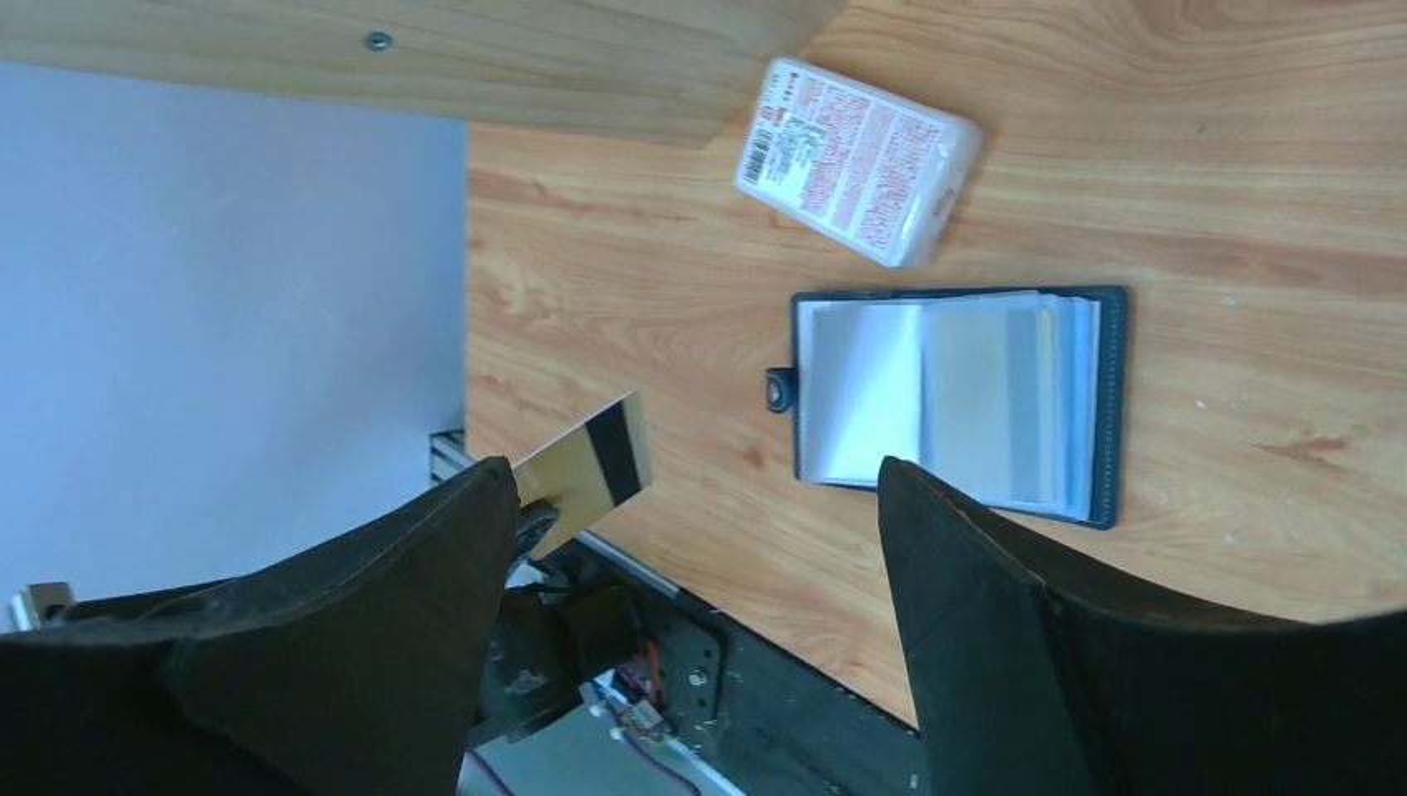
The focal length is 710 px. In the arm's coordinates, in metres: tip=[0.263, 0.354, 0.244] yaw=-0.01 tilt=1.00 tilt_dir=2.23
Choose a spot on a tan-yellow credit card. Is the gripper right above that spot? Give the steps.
Tan-yellow credit card: at (583, 473)
Where the gripper would land: (1038, 376)
Offset right in the image ≈ -0.074 m
Offset up in the image ≈ -0.019 m
Image right, in the arm's axes = (cos(yaw), sin(yaw)) = (cos(-0.01), sin(-0.01)) = (1.000, -0.010)
Image up, in the arm's axes = (-sin(yaw), cos(yaw)) = (0.010, 1.000)
Move = offset right · image right + offset up · image up = -0.074 · (1.000, -0.010) + (-0.019) · (0.010, 1.000) = (-0.074, -0.018) m
Goal = tip + move = (0.263, 0.354) + (-0.074, -0.018) = (0.189, 0.336) m
Length of the move = √((-0.074)² + (-0.018)²) = 0.076 m
Lined up (within 0.02 m)? 0.076 ≥ 0.02, so no
